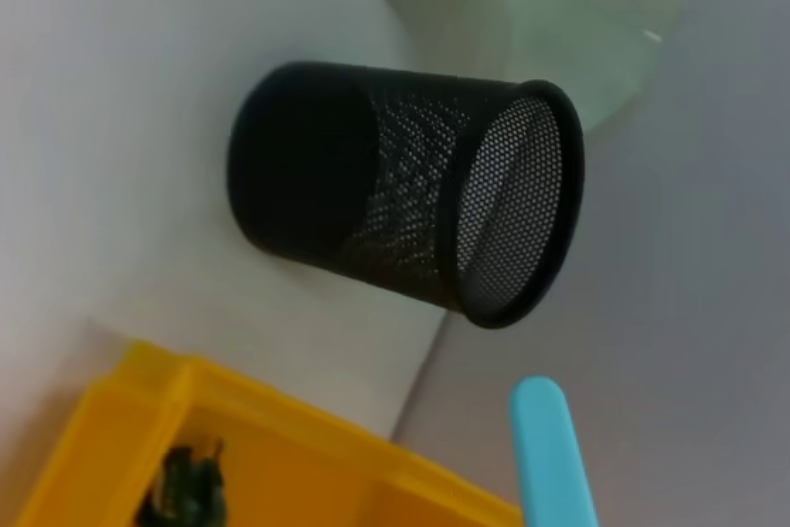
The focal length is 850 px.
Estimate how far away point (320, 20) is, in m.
0.34
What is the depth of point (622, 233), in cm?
42.1
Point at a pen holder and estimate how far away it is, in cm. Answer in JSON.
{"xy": [409, 193], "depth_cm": 26.7}
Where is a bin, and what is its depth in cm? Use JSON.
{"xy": [269, 478], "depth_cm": 36.9}
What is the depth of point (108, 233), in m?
0.28
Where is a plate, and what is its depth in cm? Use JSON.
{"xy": [622, 9], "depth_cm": 44.3}
